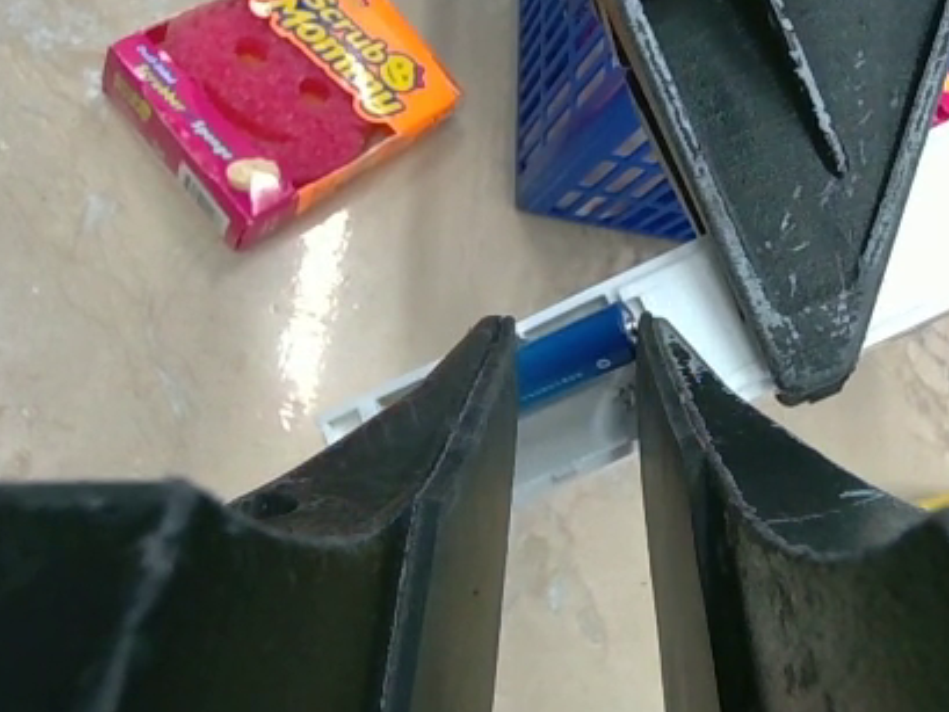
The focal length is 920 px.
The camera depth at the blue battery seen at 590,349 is 154 mm.
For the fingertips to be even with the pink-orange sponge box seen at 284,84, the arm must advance 251 mm.
